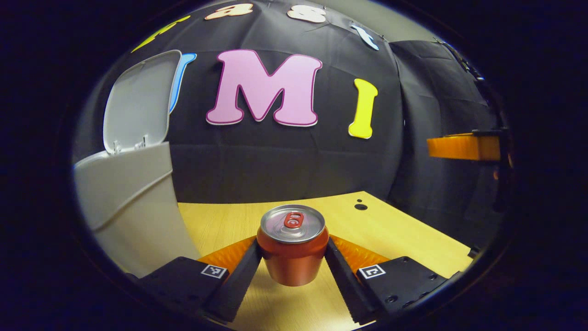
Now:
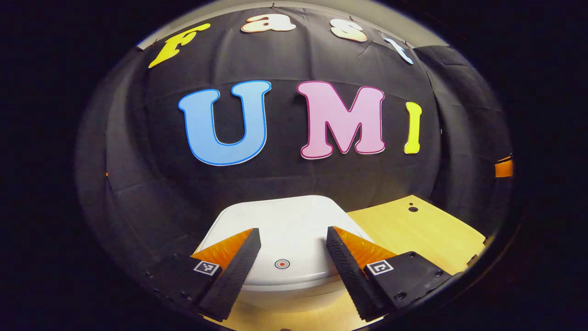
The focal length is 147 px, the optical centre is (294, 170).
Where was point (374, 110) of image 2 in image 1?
[304, 77]
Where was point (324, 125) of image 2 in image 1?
[235, 88]
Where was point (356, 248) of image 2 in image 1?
on the gripper
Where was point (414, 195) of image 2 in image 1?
[366, 191]
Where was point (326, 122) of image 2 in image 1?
[238, 85]
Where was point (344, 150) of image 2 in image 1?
[259, 117]
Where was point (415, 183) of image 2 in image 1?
[368, 177]
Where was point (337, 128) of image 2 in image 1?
[252, 92]
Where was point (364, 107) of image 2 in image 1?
[292, 73]
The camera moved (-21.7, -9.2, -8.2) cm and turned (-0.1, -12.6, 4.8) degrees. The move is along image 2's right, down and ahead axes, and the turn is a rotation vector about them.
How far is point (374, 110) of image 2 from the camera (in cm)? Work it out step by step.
In image 1: (304, 77)
Lens distortion: too large to triangulate
Depth ≈ 46.7 cm
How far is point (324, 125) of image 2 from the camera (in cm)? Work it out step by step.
In image 1: (235, 88)
Lens distortion: too large to triangulate
Depth ≈ 47.5 cm
